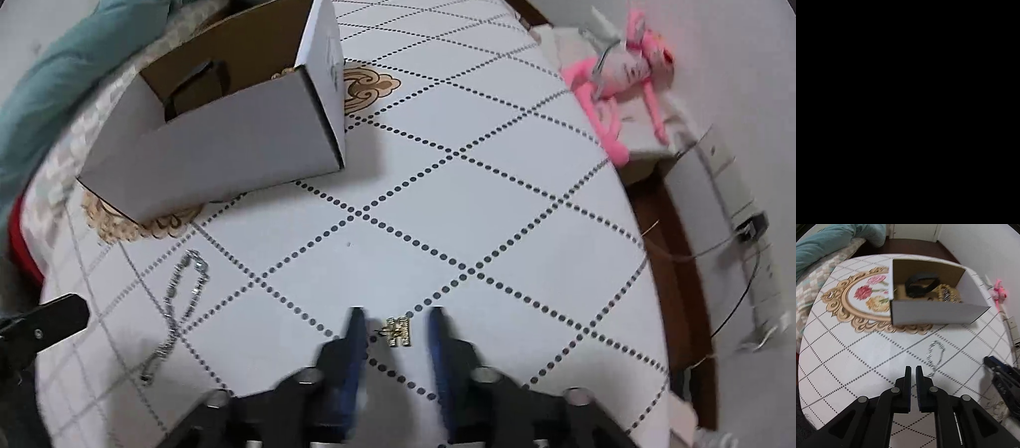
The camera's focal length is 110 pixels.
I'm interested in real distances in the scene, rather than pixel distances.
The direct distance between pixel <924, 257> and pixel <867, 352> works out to 38 cm.
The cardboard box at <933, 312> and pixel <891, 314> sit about 6 cm from each other.
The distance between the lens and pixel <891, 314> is 16 cm.
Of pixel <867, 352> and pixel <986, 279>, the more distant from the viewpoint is pixel <986, 279>.
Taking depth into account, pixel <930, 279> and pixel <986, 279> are 85 cm apart.
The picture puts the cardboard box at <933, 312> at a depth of 16 cm.
